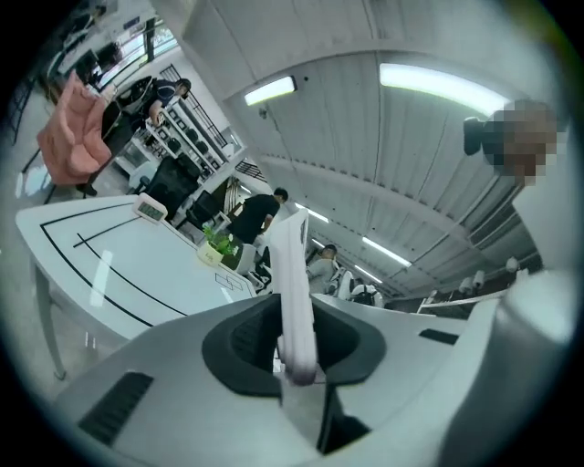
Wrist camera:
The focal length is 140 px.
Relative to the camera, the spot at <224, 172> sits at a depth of 3.3 m.
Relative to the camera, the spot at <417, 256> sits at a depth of 2.6 m.
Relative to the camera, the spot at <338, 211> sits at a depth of 3.6 m.
